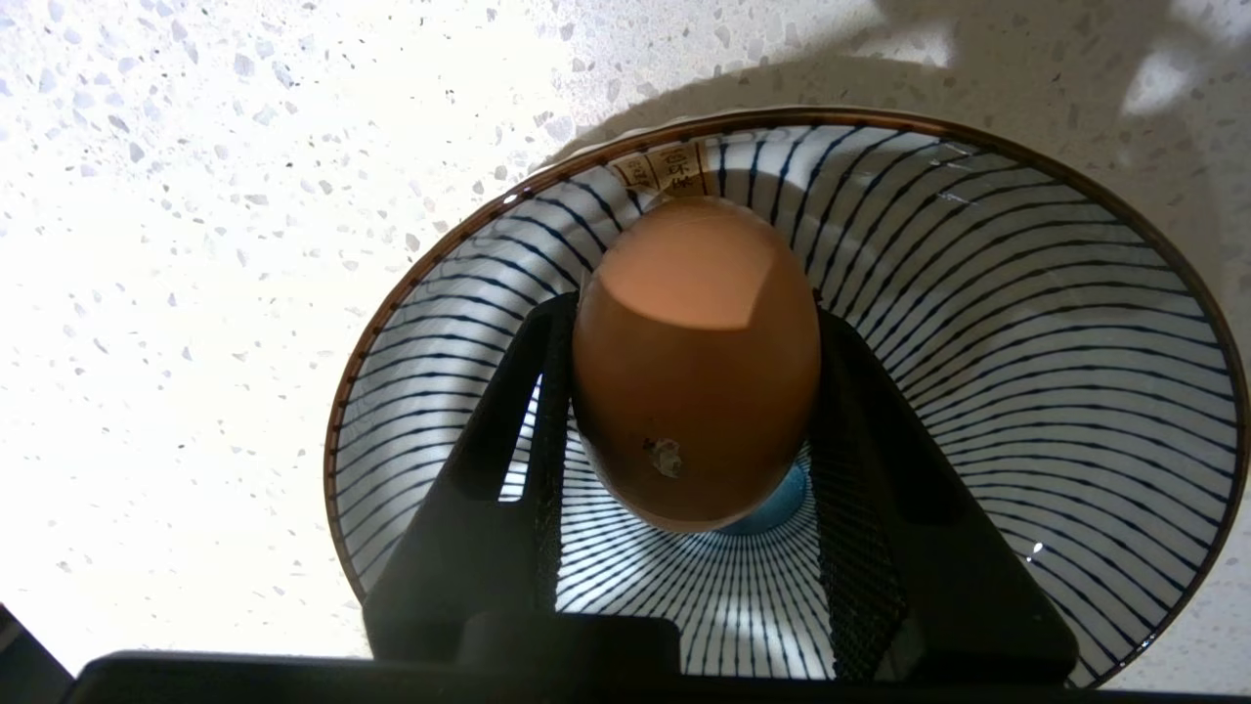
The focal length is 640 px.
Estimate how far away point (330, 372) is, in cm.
15.3
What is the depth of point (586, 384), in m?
0.104
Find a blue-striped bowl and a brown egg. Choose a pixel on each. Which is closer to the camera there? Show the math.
Blue-striped bowl: pixel (1026, 343), depth ≈ 13.2 cm
Brown egg: pixel (697, 363), depth ≈ 9.3 cm
Comparison: 9.3 < 13.2
Closer: brown egg
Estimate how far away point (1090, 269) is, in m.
0.121
